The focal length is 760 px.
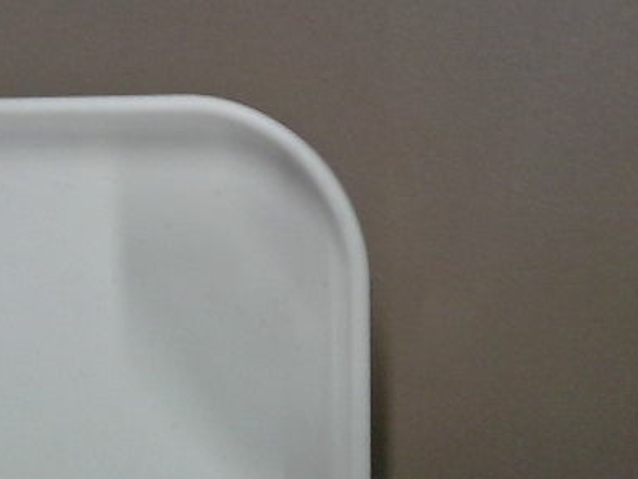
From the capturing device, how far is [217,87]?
0.247 meters

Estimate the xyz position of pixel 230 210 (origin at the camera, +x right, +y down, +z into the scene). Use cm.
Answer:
(-2.5, -0.8, 21.2)

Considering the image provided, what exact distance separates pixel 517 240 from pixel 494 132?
32mm

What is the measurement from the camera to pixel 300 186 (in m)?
0.208

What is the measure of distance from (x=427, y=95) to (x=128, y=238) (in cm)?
9.6

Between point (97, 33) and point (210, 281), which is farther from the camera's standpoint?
point (97, 33)

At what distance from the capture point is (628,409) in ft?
0.715

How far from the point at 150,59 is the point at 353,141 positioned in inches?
3.09

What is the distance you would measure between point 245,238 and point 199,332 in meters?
0.029

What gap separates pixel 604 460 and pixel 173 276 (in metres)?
0.132

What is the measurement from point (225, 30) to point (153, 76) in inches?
1.21

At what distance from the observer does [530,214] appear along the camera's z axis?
21.9cm

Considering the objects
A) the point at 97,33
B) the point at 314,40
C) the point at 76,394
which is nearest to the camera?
the point at 76,394

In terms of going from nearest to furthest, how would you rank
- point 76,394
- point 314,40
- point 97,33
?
point 76,394 < point 314,40 < point 97,33

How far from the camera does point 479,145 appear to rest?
22.1 cm

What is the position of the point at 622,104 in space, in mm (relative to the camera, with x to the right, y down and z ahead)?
(83, -37, 208)

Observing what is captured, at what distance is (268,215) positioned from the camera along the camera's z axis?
212 mm

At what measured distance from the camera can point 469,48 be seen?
219 mm

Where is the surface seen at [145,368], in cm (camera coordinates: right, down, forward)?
(-4.8, 3.5, 21.1)

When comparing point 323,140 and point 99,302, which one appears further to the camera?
point 323,140

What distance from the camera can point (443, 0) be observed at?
0.723ft

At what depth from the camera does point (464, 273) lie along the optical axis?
227 millimetres

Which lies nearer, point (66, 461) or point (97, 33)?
point (66, 461)
